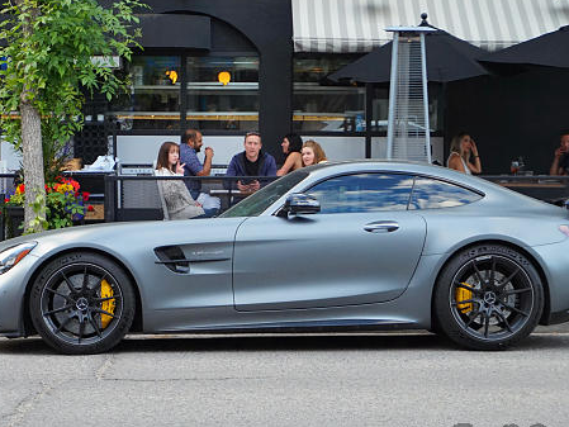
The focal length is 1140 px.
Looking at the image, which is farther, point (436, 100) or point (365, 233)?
point (436, 100)

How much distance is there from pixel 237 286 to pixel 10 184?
548cm

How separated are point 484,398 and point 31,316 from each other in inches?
138

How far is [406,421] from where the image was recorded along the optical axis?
21.0 feet

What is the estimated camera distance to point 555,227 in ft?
28.7

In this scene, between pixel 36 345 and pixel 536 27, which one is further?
pixel 536 27

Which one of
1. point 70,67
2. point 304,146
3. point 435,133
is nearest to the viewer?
point 70,67

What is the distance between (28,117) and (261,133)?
551cm

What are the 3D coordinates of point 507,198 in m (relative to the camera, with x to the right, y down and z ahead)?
(1.74, -0.12, 8.93)

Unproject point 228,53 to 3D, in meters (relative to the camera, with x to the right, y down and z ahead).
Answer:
(-0.83, -2.38, 17.03)

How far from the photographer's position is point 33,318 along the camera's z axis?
8.47 m

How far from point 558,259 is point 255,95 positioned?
356 inches

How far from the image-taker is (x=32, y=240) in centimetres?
865

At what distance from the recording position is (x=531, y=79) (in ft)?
57.0

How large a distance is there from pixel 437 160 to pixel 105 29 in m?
6.55

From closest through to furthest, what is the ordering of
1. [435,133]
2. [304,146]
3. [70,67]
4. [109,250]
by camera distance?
[109,250] < [70,67] < [304,146] < [435,133]

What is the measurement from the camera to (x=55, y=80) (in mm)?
12054

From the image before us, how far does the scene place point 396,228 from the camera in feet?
28.3

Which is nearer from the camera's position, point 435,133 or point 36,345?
point 36,345

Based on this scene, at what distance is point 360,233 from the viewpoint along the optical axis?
860cm

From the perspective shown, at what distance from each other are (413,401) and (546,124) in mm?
11183

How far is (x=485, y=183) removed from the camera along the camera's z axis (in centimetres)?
905

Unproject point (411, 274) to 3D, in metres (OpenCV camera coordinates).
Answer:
(0.95, 0.46, 8.57)
